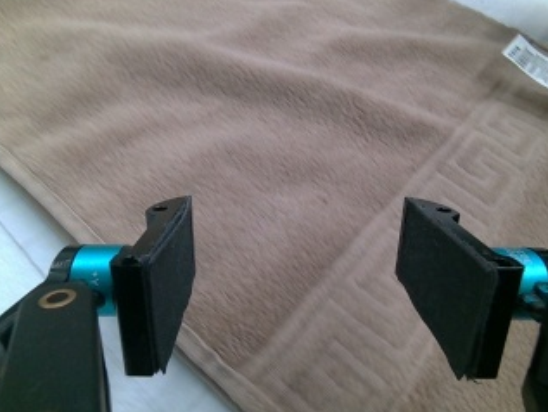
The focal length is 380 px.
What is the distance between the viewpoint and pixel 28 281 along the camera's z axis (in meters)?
0.142

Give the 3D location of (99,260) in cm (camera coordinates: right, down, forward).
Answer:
(-3.5, 1.1, 7.5)

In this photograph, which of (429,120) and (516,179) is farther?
(429,120)

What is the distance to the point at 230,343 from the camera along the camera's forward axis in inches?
5.51

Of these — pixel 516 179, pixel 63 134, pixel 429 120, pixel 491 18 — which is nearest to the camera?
pixel 63 134

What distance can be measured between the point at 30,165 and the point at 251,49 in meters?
0.160

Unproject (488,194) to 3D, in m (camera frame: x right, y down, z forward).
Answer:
(0.116, -0.006, 0.206)

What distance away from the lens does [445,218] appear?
0.293ft

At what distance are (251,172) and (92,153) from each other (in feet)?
0.264

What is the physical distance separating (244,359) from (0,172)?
14.2 centimetres

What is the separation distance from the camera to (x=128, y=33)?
0.252 meters

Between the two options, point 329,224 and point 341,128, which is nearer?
point 329,224

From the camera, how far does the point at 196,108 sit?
0.216 m

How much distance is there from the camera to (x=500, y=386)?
14.2 cm

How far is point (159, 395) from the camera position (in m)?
0.126

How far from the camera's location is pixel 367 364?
14.3cm

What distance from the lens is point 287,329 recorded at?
0.146 m

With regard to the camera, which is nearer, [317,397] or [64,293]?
[64,293]

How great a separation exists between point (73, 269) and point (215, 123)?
0.149 metres

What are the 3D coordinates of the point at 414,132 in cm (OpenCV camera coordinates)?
(8.5, -4.5, 23.0)

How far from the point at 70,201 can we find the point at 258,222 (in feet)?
0.283

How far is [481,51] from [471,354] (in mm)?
303

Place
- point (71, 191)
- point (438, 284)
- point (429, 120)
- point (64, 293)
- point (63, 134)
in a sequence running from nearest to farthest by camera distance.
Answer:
point (64, 293), point (438, 284), point (71, 191), point (63, 134), point (429, 120)
